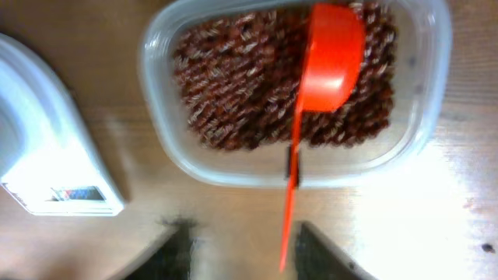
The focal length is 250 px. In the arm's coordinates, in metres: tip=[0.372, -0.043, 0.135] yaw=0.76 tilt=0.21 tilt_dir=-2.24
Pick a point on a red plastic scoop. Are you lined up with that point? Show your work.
Red plastic scoop: pixel (336, 39)
Where the gripper would land: (274, 130)
Gap right in the picture ~ 0.030 m
Gap up in the picture ~ 0.064 m
Picture right, in the arm's axes = (cos(yaw), sin(yaw)) = (cos(0.76), sin(0.76)) = (0.725, 0.689)
Picture up, in the arm's axes = (-sin(yaw), cos(yaw)) = (-0.689, 0.725)
Move = gap right * picture right + gap up * picture up = 0.030 * (0.725, 0.689) + 0.064 * (-0.689, 0.725) = (-0.022, 0.067) m
Target = tip + move = (0.372, -0.043) + (-0.022, 0.067) = (0.350, 0.024) m
Distance to move = sqrt((-0.022)**2 + 0.067**2) = 0.071 m
Lined up (within 0.02 m)? 0.071 >= 0.02, so no
